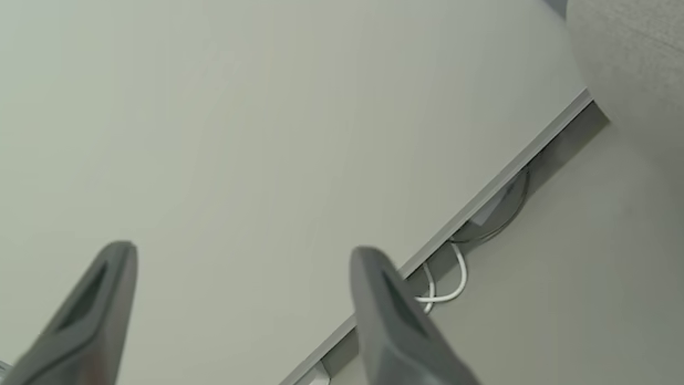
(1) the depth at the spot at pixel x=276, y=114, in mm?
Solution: I'd estimate 728 mm.
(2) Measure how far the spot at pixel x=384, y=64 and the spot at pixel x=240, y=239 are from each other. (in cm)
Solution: About 31.9 cm.
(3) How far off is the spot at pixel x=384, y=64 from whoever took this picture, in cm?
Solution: That's 72.4 cm.
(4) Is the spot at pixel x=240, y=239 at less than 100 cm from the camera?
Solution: yes
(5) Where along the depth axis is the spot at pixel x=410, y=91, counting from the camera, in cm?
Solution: The camera is 74.6 cm from the spot at pixel x=410, y=91.
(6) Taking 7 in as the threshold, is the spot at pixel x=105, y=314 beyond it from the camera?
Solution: no
